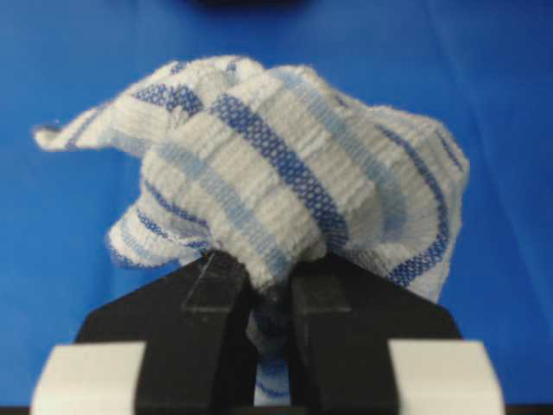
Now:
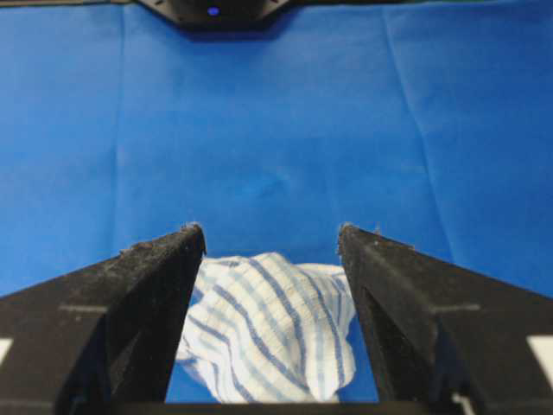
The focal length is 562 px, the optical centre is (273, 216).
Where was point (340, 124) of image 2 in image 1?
[380, 97]
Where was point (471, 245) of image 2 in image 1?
[540, 232]
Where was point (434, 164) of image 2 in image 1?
[491, 140]
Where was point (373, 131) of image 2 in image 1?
[419, 104]
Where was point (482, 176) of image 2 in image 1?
[548, 153]
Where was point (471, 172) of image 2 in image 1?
[535, 148]
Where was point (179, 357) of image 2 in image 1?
hidden
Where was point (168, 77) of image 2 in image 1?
[185, 48]
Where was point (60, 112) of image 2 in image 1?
[64, 88]
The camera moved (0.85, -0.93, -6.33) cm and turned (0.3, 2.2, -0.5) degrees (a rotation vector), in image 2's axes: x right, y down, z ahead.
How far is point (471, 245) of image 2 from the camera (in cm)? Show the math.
Same point in image 1: (540, 232)
Lens distortion: small
Corrected for the turn = (540, 232) rotated by (-0.3, -2.2, 0.5) degrees = (514, 237)
Parallax in x = 514 − 471 = 43 px
Pixels from centre = 514 − 273 = 241 px
Depth = (focal length × move right − pixels from centre × move ahead) / parallax = (562 × 0.85 − 241 × (-6.33)) / 43 = (477.7 − (-1525.53)) / 43 = 2003.23 / 43 = 46.6 cm
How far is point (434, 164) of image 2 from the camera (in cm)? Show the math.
Same point in image 1: (491, 140)
Lens distortion: small
Corrected for the turn = (491, 140) rotated by (-0.3, -2.2, 0.5) degrees = (467, 146)
Parallax in x = 467 − 434 = 33 px
Pixels from centre = 467 − 273 = 194 px
Depth = (focal length × move right − pixels from centre × move ahead) / parallax = (562 × 0.85 − 194 × (-6.33)) / 33 = (477.7 − (-1228.02)) / 33 = 1705.72 / 33 = 51.7 cm
